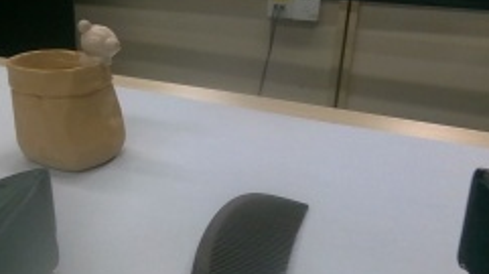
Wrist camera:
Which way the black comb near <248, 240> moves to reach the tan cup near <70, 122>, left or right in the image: left.
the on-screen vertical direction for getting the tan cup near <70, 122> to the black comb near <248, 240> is down
